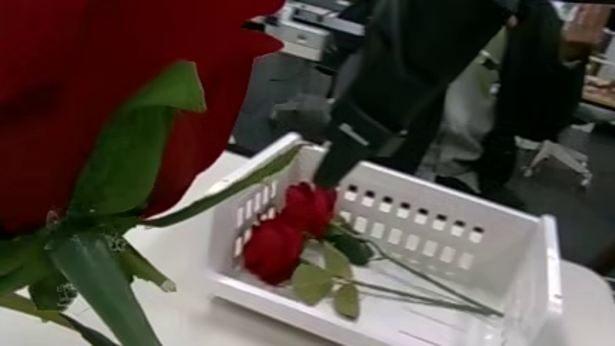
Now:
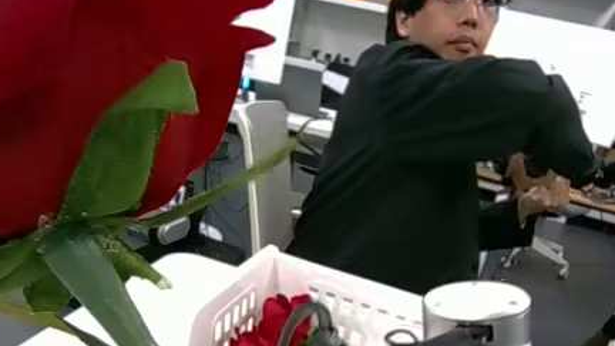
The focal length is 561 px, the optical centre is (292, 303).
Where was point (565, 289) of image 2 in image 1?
[587, 200]
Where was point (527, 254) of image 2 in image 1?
[550, 162]
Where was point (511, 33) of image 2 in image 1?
out of view
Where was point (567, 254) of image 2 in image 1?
[590, 164]
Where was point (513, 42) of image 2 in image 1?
out of view
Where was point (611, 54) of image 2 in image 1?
out of view
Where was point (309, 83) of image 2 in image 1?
out of view
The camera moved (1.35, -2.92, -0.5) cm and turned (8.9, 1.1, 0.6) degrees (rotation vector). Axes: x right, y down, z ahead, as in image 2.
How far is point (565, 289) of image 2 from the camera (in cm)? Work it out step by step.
Match in image 1: (587, 200)
Lens distortion: small
Corrected for the turn = (587, 200) rotated by (-8.9, -1.1, -0.6) degrees = (568, 286)
Shift in x = 568 - 565 = 3 px, too small to triangulate
Depth ≈ 345.4 cm
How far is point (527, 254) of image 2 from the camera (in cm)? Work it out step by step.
Match in image 1: (550, 162)
Lens distortion: small
Corrected for the turn = (550, 162) rotated by (-8.9, -1.1, -0.6) degrees = (529, 250)
Shift in y = 250 - 254 = -4 px, too small to triangulate
Depth ≈ 396.7 cm
